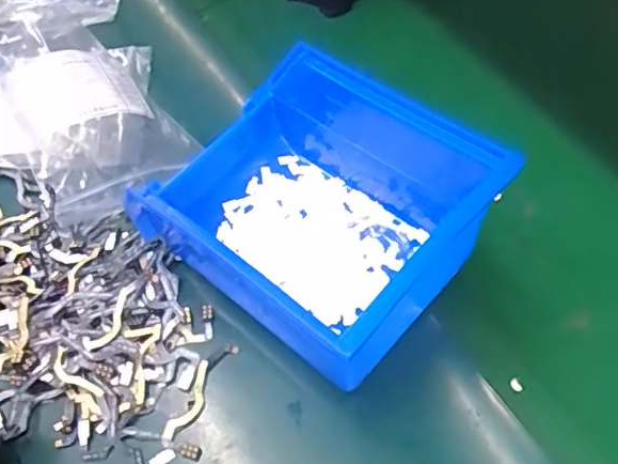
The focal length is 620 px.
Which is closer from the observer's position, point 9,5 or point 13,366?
point 13,366

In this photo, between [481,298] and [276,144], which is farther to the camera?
[276,144]

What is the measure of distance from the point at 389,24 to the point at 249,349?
0.266m

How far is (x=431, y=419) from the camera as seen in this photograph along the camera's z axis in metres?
0.263

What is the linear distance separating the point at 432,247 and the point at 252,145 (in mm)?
130

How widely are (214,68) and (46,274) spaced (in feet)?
0.559

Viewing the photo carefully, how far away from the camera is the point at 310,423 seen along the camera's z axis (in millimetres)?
269

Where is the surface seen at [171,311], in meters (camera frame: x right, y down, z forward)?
(-0.066, 0.038, 0.294)

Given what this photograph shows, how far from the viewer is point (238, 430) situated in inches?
10.53

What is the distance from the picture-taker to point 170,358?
28.6cm

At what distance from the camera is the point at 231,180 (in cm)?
32.0

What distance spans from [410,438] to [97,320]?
154mm

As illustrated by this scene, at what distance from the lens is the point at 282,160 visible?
0.339 metres

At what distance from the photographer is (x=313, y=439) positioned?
26.4cm

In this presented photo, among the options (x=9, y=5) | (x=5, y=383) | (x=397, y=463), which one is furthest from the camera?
(x=9, y=5)

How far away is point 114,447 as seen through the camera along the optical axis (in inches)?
10.44

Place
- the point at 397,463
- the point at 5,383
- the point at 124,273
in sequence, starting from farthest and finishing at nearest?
the point at 124,273
the point at 5,383
the point at 397,463

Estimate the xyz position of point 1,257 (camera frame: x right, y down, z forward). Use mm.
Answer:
(-163, 13, 321)

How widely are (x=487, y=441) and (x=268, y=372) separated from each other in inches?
3.81

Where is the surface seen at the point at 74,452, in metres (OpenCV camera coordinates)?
(-0.104, 0.098, 0.266)

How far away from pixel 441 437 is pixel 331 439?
4.5cm

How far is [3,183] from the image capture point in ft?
1.184

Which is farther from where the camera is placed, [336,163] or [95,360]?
[336,163]
